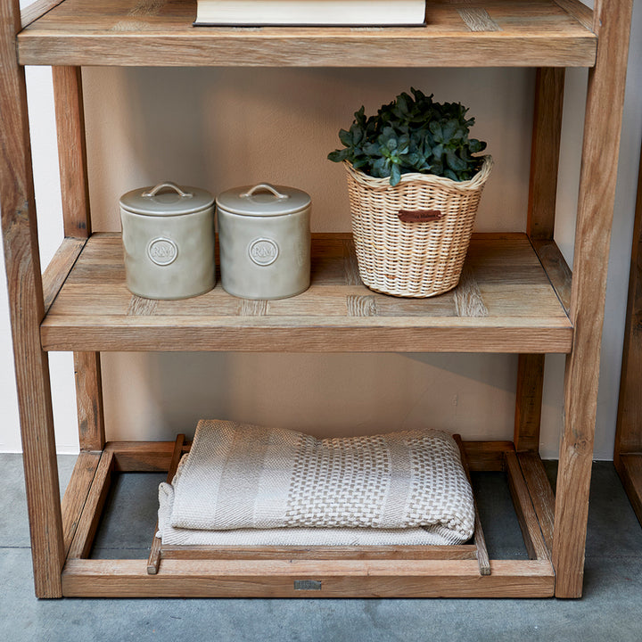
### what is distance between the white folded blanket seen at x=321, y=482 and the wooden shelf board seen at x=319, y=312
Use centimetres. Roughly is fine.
32 cm.

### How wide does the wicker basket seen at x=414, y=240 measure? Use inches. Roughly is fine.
9 in.

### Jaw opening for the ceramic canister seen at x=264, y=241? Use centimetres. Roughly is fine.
12 cm.

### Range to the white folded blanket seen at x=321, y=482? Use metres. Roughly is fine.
2.18 m.

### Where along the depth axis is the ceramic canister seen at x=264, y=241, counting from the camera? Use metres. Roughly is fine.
1.98 m.

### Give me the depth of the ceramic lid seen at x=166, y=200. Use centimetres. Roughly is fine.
202 cm.

